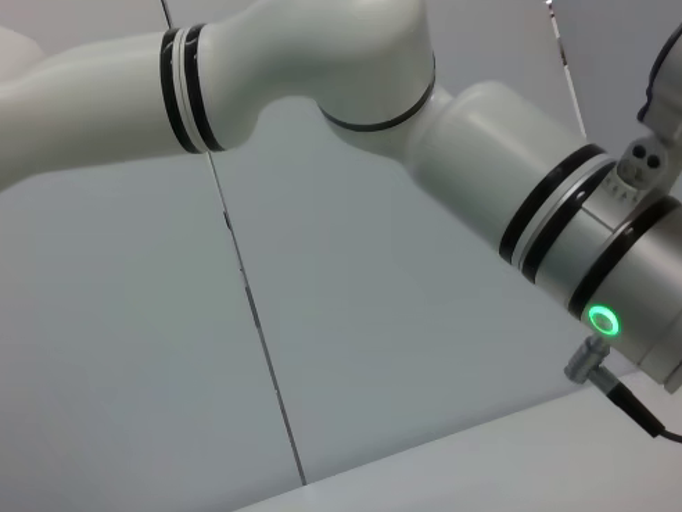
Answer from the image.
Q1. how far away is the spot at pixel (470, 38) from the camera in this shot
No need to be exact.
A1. 92 cm.

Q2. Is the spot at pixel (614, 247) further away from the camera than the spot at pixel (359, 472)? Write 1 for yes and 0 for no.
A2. 0

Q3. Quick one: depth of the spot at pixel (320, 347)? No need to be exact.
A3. 87 cm.

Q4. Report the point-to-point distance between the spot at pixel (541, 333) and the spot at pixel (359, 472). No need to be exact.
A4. 25 cm.

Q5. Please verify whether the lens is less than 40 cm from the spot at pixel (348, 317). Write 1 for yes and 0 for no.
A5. 0

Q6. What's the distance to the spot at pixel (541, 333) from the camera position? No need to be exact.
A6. 92 cm.

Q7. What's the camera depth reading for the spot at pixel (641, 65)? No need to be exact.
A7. 82 cm.

